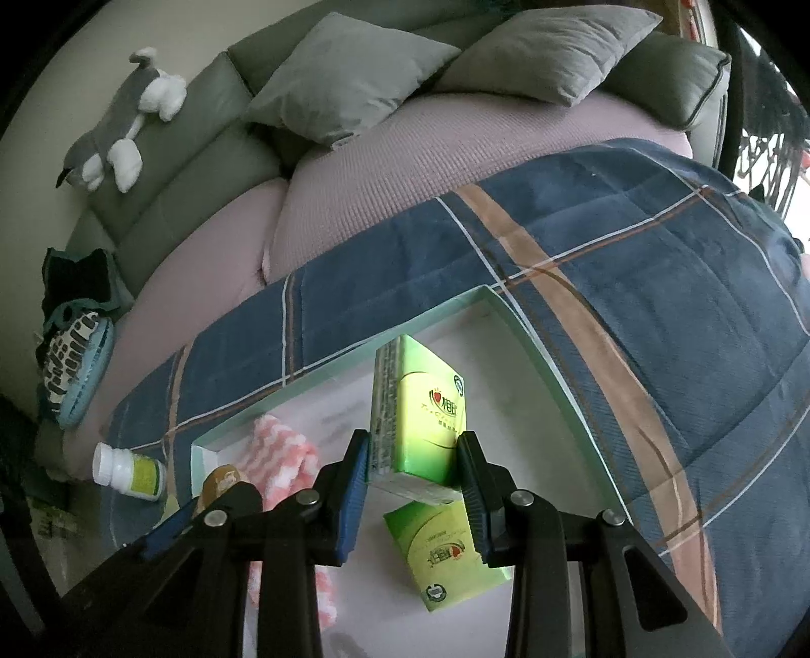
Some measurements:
Judging from the image, the green tissue pack at pixel <417, 398> is about 6.2 cm long.
